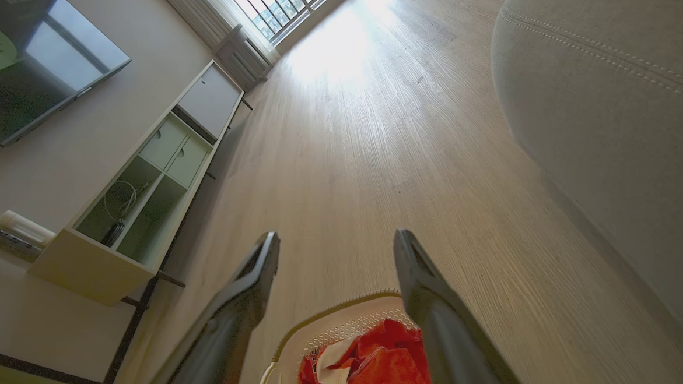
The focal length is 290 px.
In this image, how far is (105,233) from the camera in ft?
4.22

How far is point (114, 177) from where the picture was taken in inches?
50.34

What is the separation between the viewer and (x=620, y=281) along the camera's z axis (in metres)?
0.41

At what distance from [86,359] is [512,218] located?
1.71 meters

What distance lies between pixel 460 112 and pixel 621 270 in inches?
21.83

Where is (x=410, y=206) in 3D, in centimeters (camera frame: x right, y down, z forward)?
(17.6, 3.8, 74.4)

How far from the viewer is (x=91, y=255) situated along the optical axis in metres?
1.06

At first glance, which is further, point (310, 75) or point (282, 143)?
point (310, 75)

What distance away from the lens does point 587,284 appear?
428mm

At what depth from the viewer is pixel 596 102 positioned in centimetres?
24.3

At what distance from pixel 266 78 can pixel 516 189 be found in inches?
123.17

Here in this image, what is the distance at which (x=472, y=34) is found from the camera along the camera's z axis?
3.471 feet

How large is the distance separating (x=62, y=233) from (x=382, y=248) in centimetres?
115.3

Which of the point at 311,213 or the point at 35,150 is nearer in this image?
the point at 311,213

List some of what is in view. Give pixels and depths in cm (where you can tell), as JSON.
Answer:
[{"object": "basket", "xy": [335, 320]}, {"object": "television", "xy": [24, 59], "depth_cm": 140.1}, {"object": "low cabinet", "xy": [148, 198]}]

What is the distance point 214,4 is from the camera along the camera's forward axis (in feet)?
9.63

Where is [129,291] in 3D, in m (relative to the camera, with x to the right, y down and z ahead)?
(-0.961, 0.453, 1.258)
